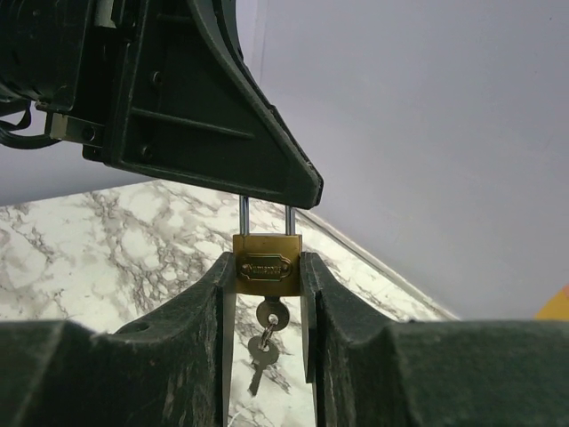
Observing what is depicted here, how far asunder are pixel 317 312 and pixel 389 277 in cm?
64.3

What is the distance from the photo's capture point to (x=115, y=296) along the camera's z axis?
493 millimetres

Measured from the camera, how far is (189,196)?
770 mm

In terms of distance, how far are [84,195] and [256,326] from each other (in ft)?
2.36

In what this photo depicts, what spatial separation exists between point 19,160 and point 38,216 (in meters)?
0.11

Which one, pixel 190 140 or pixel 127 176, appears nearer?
pixel 190 140

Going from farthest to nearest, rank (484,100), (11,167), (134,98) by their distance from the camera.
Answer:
(11,167) > (484,100) > (134,98)

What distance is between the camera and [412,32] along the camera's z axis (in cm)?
58.1

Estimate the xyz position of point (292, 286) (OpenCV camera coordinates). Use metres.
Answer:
(0.002, 0.021, 0.103)

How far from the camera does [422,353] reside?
0.03 meters

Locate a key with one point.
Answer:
(271, 315)

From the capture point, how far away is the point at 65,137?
12.7cm

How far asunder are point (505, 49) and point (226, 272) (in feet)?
1.86

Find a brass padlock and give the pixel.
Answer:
(268, 265)

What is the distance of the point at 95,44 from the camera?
0.13 m

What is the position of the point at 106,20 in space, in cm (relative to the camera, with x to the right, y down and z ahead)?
(-6.7, -7.2, 12.8)

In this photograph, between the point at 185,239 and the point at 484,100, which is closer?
the point at 484,100

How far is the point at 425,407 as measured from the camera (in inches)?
1.16

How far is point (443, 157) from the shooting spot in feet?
1.95
